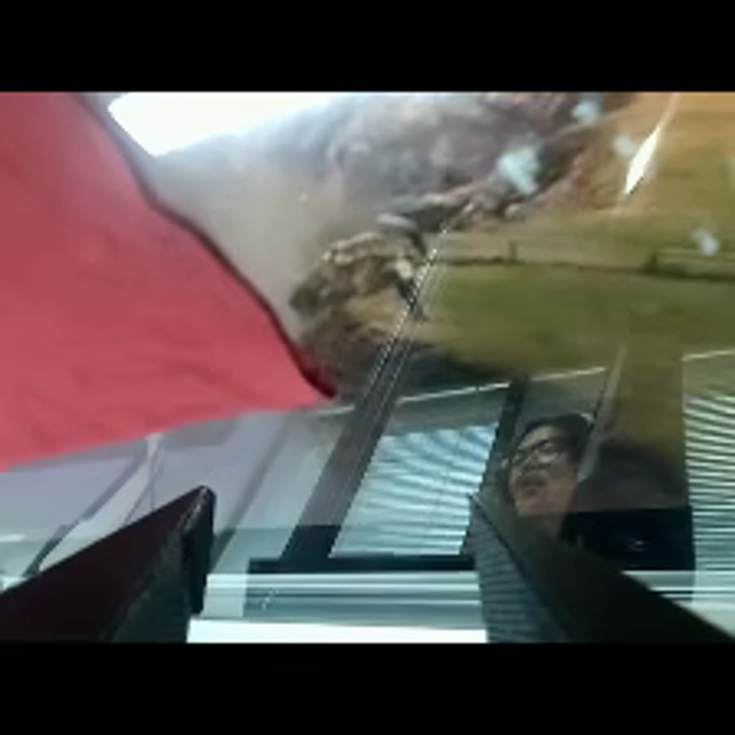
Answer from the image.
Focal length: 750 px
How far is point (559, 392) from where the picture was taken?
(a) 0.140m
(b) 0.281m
(b)
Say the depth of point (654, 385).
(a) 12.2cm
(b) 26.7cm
(b)
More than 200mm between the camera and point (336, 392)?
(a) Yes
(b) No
(a)
